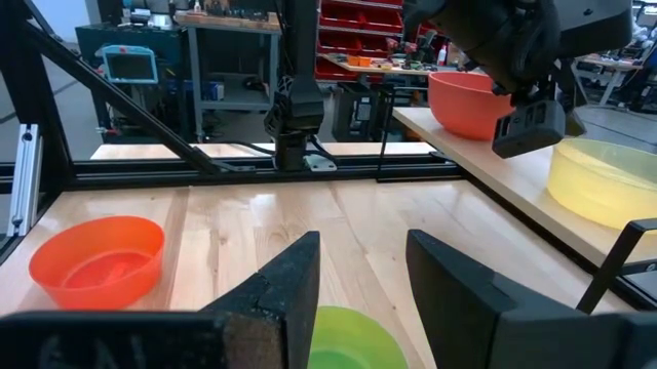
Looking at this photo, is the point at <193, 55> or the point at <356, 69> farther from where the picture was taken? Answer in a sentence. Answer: Of the point at <193, 55> and the point at <356, 69>, the one with the larger depth is the point at <356, 69>.
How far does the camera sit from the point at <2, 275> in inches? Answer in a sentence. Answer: In this image, the depth of the point at <2, 275> is roughly 13.7 in.
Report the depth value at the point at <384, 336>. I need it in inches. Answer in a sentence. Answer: Judging by eye, the point at <384, 336> is 11.1 in from the camera.
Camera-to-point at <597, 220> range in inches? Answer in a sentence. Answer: In this image, the depth of the point at <597, 220> is roughly 11.1 in.
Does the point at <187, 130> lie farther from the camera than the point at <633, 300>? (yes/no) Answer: yes
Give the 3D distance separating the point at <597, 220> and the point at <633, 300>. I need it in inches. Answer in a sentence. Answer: Measured point to point, the point at <597, 220> and the point at <633, 300> are 8.4 in apart.
